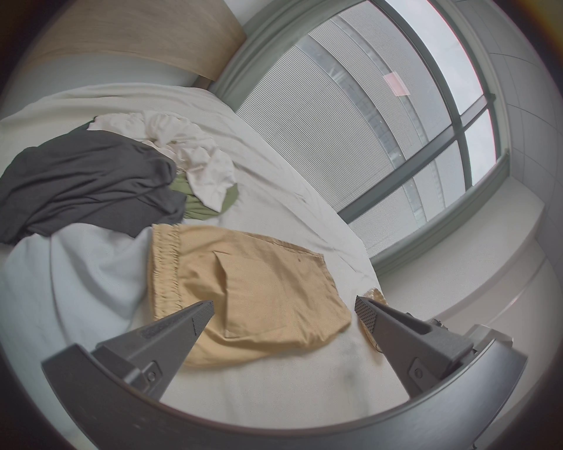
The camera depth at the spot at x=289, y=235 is 17.8 in.
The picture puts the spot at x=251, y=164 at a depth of 20.6 in.
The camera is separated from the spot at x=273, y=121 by 39.4 in.
